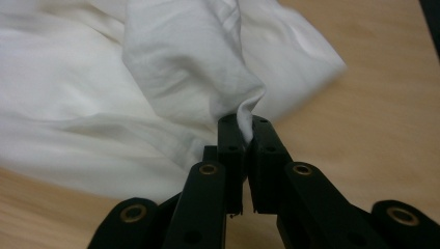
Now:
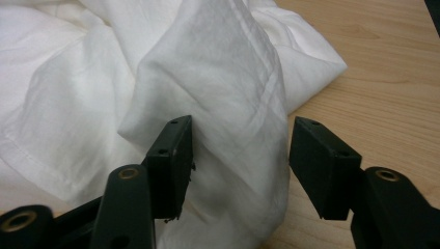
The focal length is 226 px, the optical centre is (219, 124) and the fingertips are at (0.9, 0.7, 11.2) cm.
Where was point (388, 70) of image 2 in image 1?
[384, 68]
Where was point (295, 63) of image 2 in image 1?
[297, 63]
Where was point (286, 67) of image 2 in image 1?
[289, 67]
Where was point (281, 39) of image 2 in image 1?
[285, 40]
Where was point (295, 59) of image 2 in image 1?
[297, 59]
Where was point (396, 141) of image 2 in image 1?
[390, 136]
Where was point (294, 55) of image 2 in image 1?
[296, 55]
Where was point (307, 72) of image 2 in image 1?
[309, 71]
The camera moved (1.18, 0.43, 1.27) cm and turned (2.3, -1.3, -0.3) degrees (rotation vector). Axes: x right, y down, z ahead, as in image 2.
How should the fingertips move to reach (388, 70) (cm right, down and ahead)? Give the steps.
Same point in image 1: (384, 68)
Lens distortion: small
With the camera's turn undone = (384, 68) rotated by (-2.3, 1.3, 0.3) degrees = (391, 78)
Shift in y = 78 − 70 = 8 px, too small to triangulate
Depth by eye ≈ 20.3 cm
Right of the camera = (x − centre x) × depth / focal length = (388 − 219) × 20.3 / 226 = 15.2 cm
Down from the camera = (y − centre y) × depth / focal length = (70 − 124) × 20.3 / 226 = -4.9 cm
Offset = (right, down, depth) − fingertips = (15.2, -4.9, 20.3) − (0.9, 0.7, 11.2) = (14.3, -5.6, 9.1) cm
Between the fingers? no
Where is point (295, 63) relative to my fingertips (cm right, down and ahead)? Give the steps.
Same point in image 1: (297, 63)
Lens distortion: small, but the shift is too small to rely on once the turn is undone
Depth by eye ≈ 16.8 cm
Right of the camera = (x − centre x) × depth / focal length = (295 − 219) × 16.8 / 226 = 5.6 cm
Down from the camera = (y − centre y) × depth / focal length = (63 − 124) × 16.8 / 226 = -4.5 cm
Offset = (right, down, depth) − fingertips = (5.6, -4.5, 16.8) − (0.9, 0.7, 11.2) = (4.7, -5.2, 5.6) cm
Between the fingers? no
